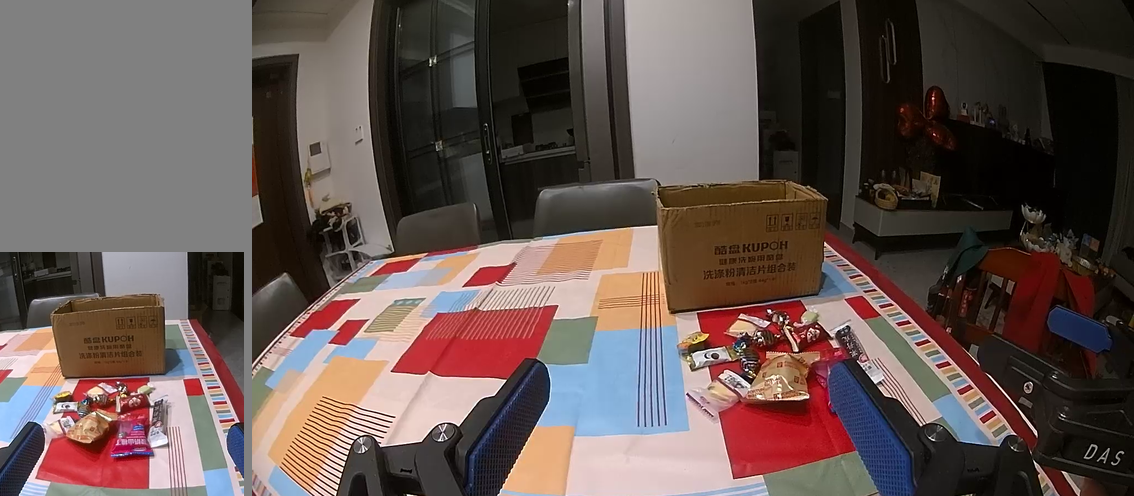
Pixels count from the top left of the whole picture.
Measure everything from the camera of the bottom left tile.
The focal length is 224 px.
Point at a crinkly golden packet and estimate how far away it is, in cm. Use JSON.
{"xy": [90, 426], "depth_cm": 30.9}
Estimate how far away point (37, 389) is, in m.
0.462
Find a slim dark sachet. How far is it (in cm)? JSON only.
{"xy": [159, 421], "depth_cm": 33.2}
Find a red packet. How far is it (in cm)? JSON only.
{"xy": [132, 440], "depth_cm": 29.8}
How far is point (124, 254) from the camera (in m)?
1.426
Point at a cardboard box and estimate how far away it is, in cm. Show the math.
Location: (112, 339)
Endpoints: (54, 339), (165, 333)
Apparent size = sqrt((165 - 54)**2 + (339 - 333)**2) = 111 px
Real size ~ 23.0 cm
Distance from the camera = focal length * real size / apparent size = 224 * 23.0 / 111 = 46.4 cm
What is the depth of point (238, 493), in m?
0.217
